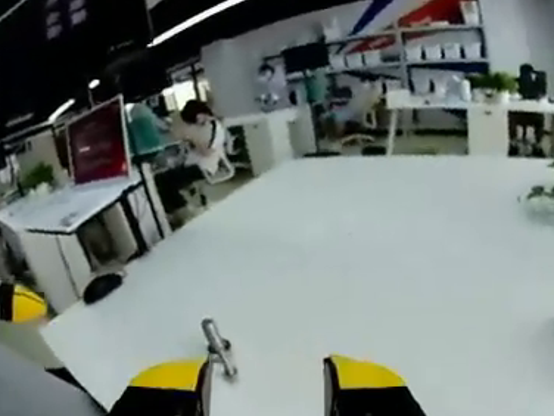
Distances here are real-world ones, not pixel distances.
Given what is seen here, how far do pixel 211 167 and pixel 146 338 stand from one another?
7.696 feet

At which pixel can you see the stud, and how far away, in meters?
[218,347], 0.389 meters

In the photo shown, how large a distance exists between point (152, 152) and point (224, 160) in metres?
0.83

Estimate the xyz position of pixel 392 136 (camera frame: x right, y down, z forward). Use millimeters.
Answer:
(1249, -772, 3149)

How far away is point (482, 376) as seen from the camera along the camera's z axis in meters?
0.27

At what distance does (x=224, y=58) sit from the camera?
5.92m

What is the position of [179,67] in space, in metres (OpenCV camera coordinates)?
(-2.096, -3.126, 6.142)

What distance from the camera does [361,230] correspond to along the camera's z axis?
26.30 inches

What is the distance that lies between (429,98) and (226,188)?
257.9cm

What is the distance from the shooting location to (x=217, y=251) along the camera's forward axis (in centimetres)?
71.5

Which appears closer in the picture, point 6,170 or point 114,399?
point 114,399

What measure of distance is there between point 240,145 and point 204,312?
12.853 ft

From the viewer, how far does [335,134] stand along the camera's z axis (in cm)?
470.2

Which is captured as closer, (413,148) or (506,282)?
(506,282)

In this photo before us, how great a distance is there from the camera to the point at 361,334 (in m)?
0.40

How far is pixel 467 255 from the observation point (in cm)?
49.6

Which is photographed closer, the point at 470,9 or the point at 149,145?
the point at 149,145

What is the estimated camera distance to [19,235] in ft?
5.25
